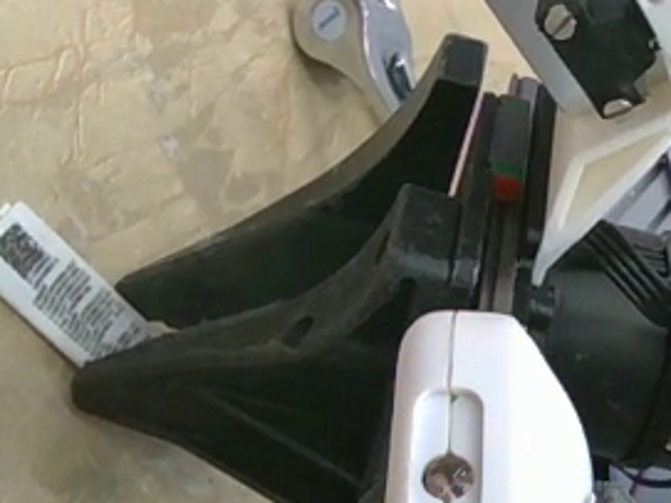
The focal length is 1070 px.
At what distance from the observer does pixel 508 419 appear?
10.5 cm

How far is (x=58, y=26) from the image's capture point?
311 millimetres

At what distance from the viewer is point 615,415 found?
0.762ft

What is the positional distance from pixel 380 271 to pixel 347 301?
0.057ft

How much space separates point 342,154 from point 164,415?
0.543 ft

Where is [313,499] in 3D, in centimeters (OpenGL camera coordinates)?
(-0.5, -6.2, -27.0)

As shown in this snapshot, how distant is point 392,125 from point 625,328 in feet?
0.24

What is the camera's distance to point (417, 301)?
0.21 metres

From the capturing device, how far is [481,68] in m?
0.24

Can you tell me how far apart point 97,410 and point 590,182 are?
147 millimetres

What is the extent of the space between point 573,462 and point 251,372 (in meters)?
0.15

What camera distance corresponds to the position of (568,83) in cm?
18.7

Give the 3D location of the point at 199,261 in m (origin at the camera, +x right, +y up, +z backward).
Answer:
(-0.033, -0.003, -0.286)

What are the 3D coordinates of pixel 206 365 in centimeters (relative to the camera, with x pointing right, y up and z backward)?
(-2.8, -2.7, -25.7)

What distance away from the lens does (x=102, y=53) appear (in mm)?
323

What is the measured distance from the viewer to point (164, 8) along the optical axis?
13.74 inches

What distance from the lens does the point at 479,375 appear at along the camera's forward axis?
10.9 cm
